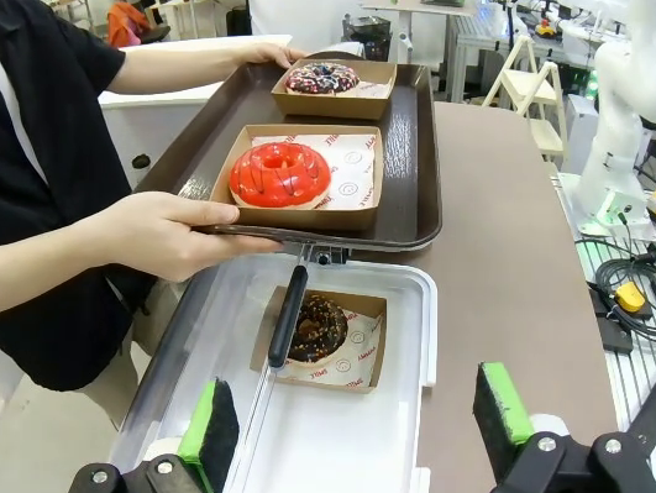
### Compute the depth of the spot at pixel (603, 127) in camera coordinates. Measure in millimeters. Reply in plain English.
The distance from the camera to the spot at pixel (603, 127) comes out to 823 millimetres.

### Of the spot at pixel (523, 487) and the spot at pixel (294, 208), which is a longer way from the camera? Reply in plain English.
In this photo, of the spot at pixel (523, 487) and the spot at pixel (294, 208), the more distant one is the spot at pixel (294, 208).

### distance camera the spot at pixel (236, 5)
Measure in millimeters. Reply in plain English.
As far as I can tell, the spot at pixel (236, 5) is 3402 millimetres from the camera.

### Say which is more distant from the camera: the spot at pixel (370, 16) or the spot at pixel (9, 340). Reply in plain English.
As for the spot at pixel (370, 16) and the spot at pixel (9, 340), the farther away is the spot at pixel (370, 16).

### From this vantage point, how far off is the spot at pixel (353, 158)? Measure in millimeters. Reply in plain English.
Measured from the camera, the spot at pixel (353, 158) is 445 millimetres away.

